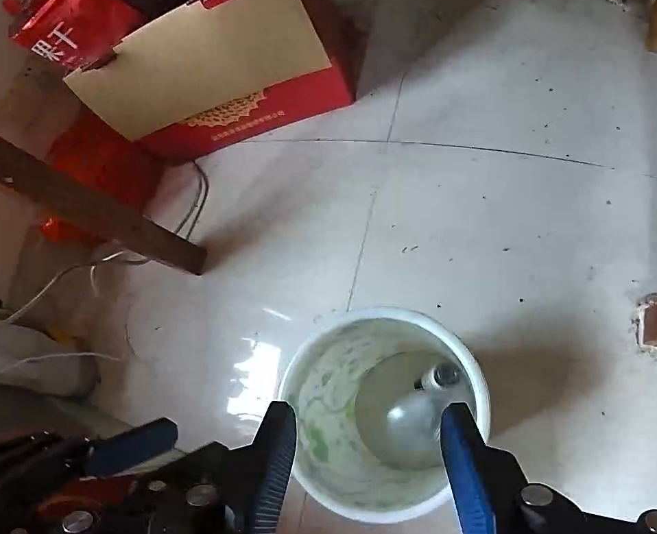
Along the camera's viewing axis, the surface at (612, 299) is 42.8 centimeters out.
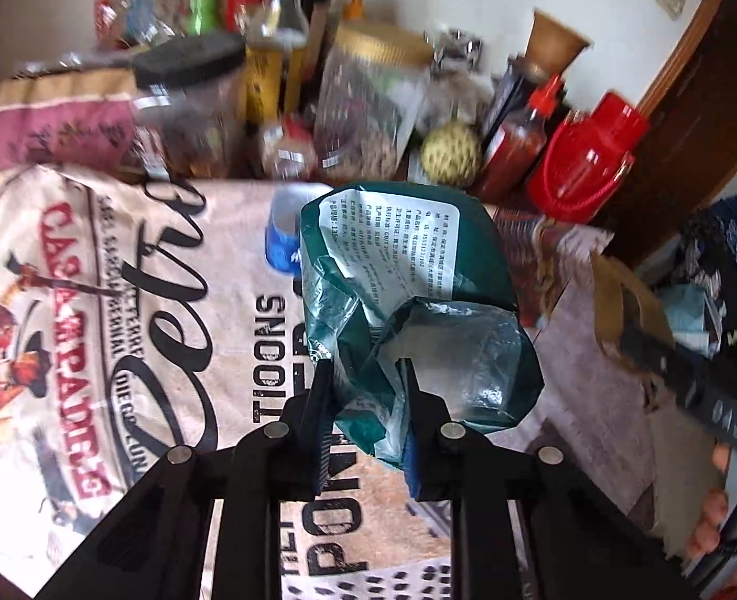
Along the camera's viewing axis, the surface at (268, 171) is 27.2 centimeters out.
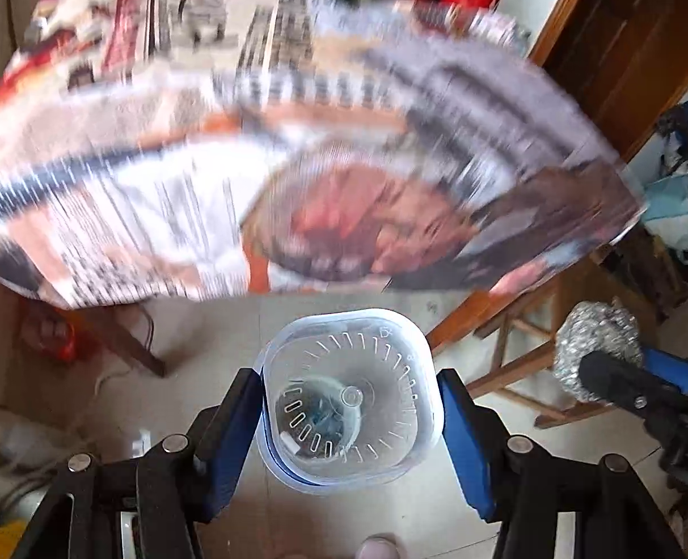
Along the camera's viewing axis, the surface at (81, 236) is 22.7 centimeters out.
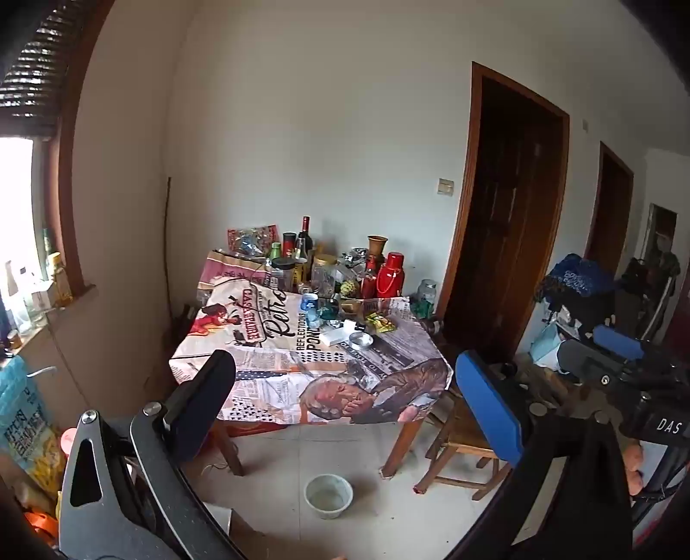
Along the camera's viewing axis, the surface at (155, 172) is 93.5 centimeters out.
